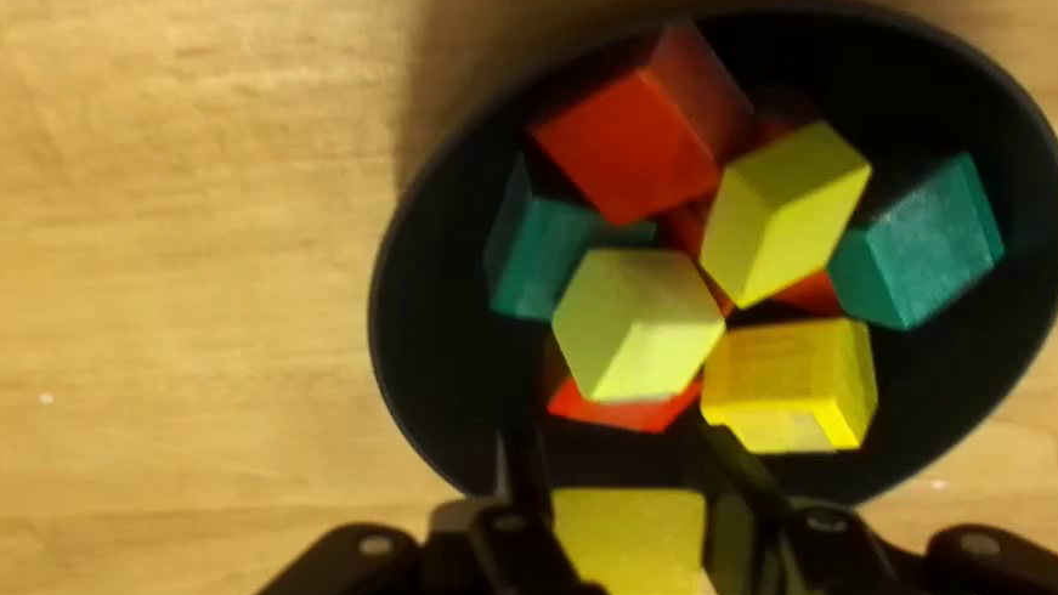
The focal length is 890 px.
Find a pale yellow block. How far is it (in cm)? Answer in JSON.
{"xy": [637, 319], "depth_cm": 22.5}
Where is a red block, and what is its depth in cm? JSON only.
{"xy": [629, 145], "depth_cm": 20.9}
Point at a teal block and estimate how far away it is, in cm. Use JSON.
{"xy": [927, 249], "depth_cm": 22.2}
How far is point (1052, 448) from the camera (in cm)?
34.1
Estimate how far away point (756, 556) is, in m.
0.136
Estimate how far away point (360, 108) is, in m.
0.253
